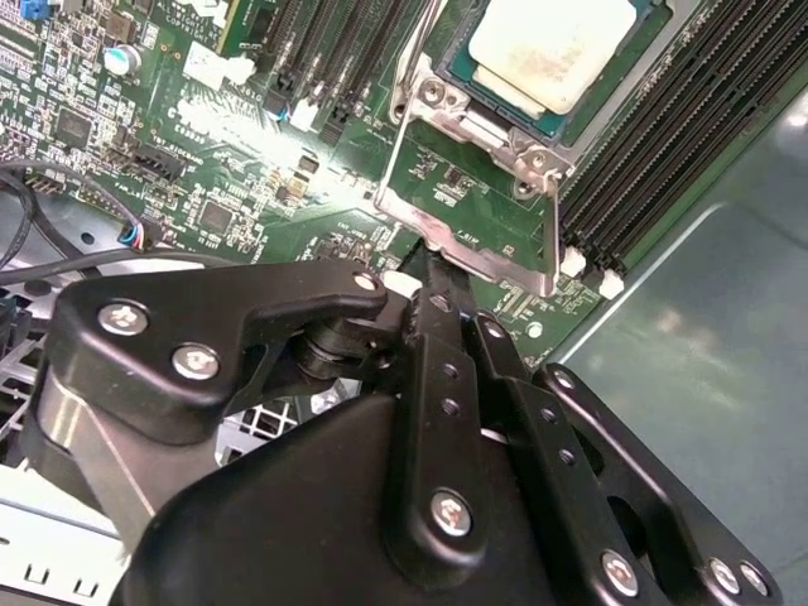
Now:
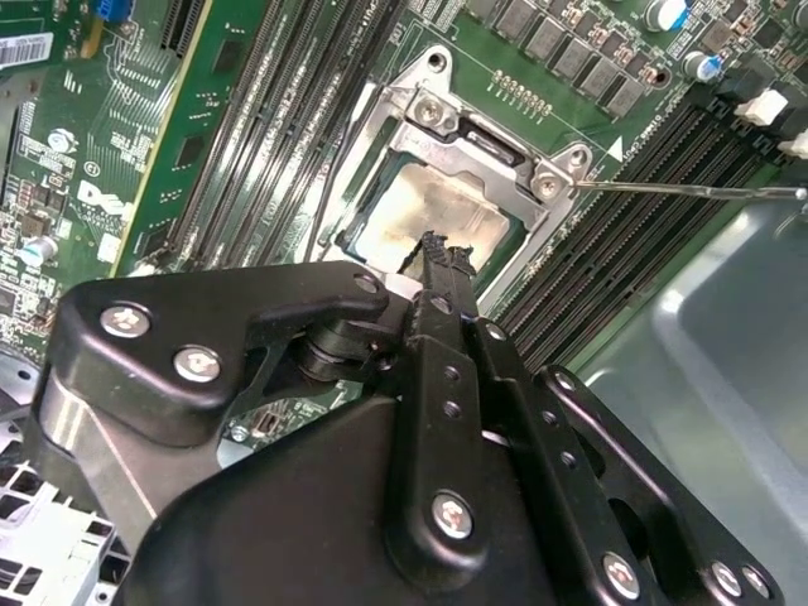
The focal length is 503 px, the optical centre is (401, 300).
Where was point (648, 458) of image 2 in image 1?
on the gripper
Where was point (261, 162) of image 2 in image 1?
out of view
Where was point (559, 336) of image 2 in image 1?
[669, 169]
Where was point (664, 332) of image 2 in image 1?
[791, 149]
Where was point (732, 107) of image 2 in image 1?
out of view
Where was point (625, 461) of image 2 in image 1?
on the gripper
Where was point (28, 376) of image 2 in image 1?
[92, 240]
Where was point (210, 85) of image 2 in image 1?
out of view
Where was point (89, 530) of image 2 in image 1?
hidden
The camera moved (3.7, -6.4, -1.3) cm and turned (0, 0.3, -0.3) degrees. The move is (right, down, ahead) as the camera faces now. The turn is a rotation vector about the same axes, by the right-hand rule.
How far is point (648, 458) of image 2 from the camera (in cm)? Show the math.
Same point in image 1: it moves with the camera, so can't triangulate
Depth ~ 10.4 cm
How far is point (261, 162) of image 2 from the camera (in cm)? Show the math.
Same point in image 1: out of view, so can't triangulate
Depth ~ 16.5 cm
